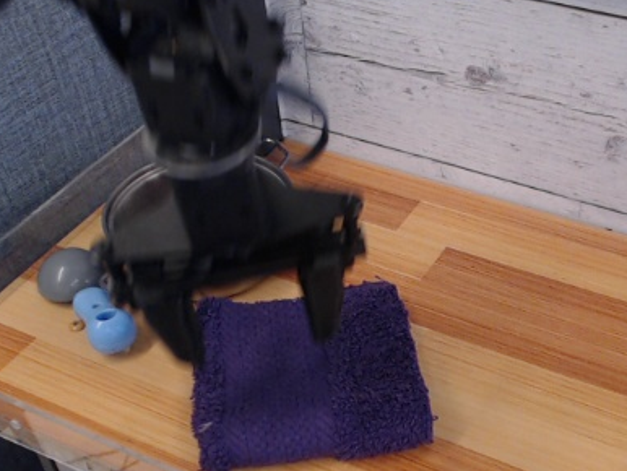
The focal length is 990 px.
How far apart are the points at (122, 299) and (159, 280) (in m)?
0.022
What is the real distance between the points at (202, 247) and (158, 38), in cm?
8.1
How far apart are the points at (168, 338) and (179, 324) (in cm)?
1.0
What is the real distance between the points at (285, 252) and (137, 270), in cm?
5.6
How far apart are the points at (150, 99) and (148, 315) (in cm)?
9.7
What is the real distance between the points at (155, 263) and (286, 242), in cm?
5.1
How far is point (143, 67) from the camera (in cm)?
30.7
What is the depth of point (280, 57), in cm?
33.6
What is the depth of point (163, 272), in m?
0.384
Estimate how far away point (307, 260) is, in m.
0.384
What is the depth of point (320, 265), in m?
0.382
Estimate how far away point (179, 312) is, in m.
0.386
